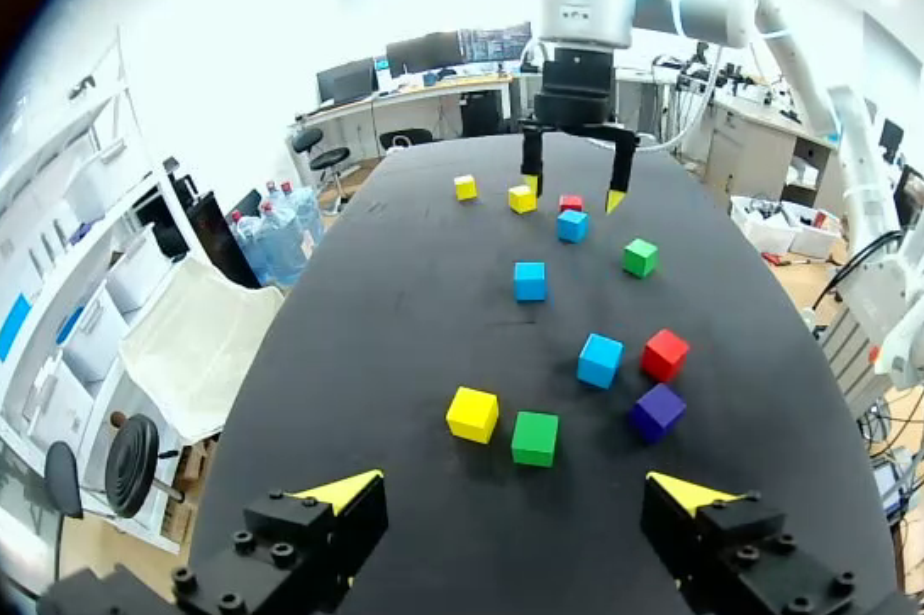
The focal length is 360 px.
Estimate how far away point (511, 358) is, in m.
0.332
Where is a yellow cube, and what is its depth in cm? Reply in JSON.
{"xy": [472, 415], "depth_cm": 26.0}
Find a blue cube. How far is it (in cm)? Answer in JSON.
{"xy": [601, 358], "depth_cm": 28.7}
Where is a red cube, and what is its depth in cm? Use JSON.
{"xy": [663, 353], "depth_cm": 28.6}
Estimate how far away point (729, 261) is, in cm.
41.4
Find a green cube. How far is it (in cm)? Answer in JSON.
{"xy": [536, 429], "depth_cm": 25.0}
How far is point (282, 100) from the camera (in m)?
1.929
